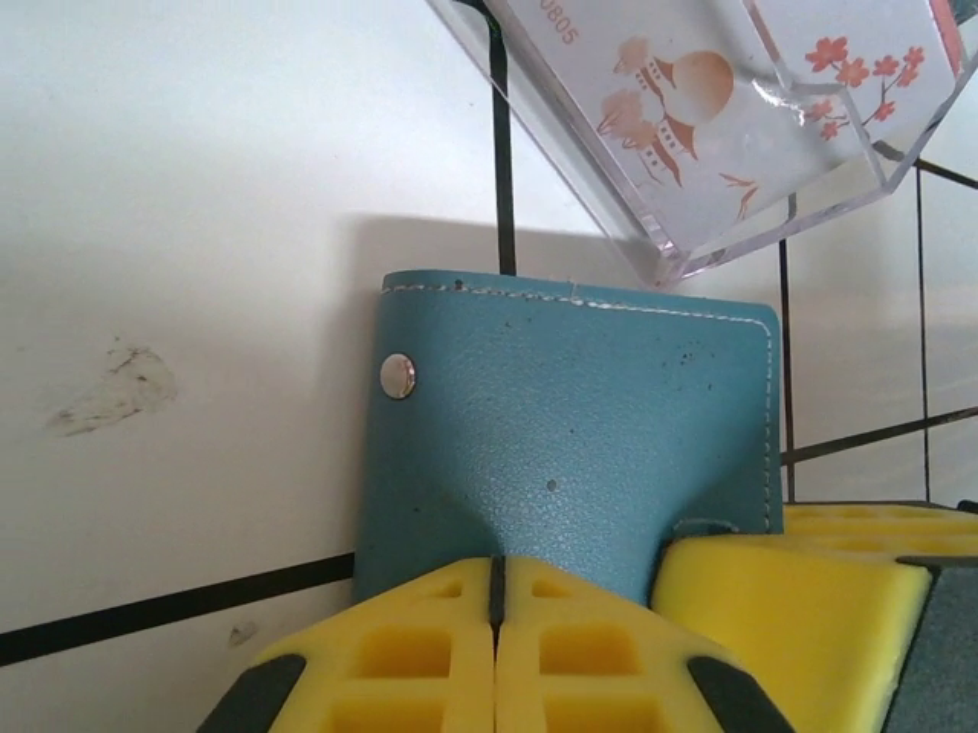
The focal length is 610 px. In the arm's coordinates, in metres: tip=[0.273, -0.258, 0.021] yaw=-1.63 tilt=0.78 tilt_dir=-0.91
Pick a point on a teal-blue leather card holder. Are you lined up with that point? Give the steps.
Teal-blue leather card holder: pixel (578, 426)
Spot straight below the gripper: (439, 564)
Error right in the picture ≈ 0.015 m
Error up in the picture ≈ 0.025 m
Picture right, in the arm's axes = (cos(yaw), sin(yaw)) = (cos(-1.63), sin(-1.63)) = (-0.059, -0.998)
Picture up, in the arm's axes = (-sin(yaw), cos(yaw)) = (0.998, -0.059)
Move = error right * picture right + error up * picture up = 0.015 * (-0.059, -0.998) + 0.025 * (0.998, -0.059) = (0.024, -0.016) m
Goal = tip + move = (0.273, -0.258) + (0.024, -0.016) = (0.297, -0.274) m
Length of the move = sqrt(0.024^2 + (-0.016)^2) = 0.029 m
Lined up (within 0.02 m)? 0.029 >= 0.02, so no
